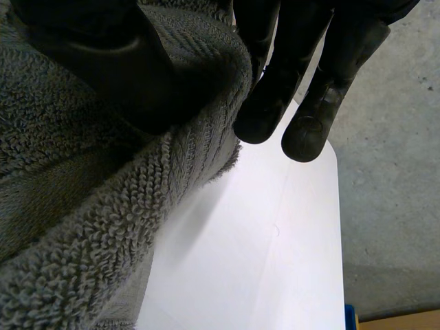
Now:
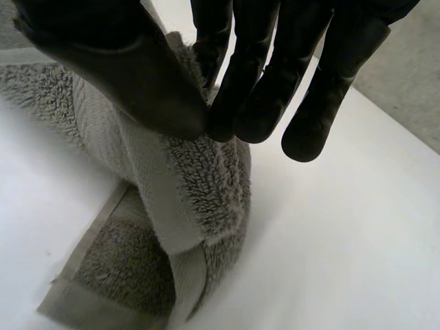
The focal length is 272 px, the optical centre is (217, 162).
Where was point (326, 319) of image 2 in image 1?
[177, 233]
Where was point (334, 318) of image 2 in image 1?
[186, 232]
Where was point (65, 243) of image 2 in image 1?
out of view
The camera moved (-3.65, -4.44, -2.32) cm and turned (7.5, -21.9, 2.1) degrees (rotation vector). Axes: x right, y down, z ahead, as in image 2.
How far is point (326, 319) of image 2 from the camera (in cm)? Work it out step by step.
Same point in image 1: (177, 233)
Lens distortion: small
With the camera's turn undone = (177, 233) rotated by (-7.5, 21.9, -2.1) degrees = (287, 274)
Shift in y = 274 − 319 = -45 px
Pixels from centre = 274 − 162 = 112 px
Depth = (focal length × move down − pixels from centre × move ahead) ÷ shift = (272 × (-4.44) − 112 × (-2.32)) ÷ (-45) = (-1207.68 − (-259.84)) ÷ (-45) = -947.84 ÷ (-45) = 21.1 cm
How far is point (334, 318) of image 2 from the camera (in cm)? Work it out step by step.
Same point in image 1: (186, 232)
Lens distortion: small
With the camera's turn undone = (186, 232) rotated by (-7.5, 21.9, -2.1) degrees = (297, 274)
Shift in y = 274 − 318 = -44 px
Pixels from centre = 274 − 162 = 112 px
Depth = (focal length × move down − pixels from centre × move ahead) ÷ shift = (272 × (-4.44) − 112 × (-2.32)) ÷ (-44) = (-1207.68 − (-259.84)) ÷ (-44) = -947.84 ÷ (-44) = 21.5 cm
